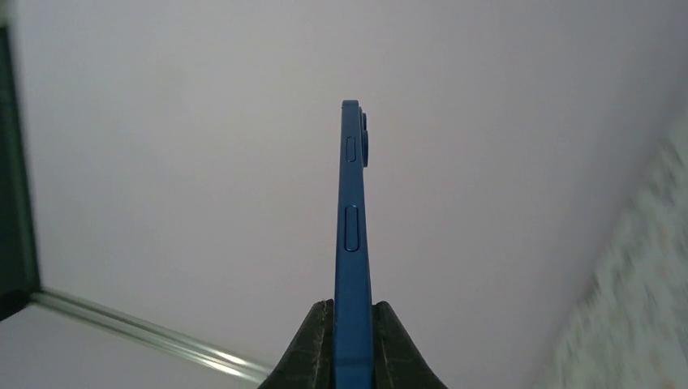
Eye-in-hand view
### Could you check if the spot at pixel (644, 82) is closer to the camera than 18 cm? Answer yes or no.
no

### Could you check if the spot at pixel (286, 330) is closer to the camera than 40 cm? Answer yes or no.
no

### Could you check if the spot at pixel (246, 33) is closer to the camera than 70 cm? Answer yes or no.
yes

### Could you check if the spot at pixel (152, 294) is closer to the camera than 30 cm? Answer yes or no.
no

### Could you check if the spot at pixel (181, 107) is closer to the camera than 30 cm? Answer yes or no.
no

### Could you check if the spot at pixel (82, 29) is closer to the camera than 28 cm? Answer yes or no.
no

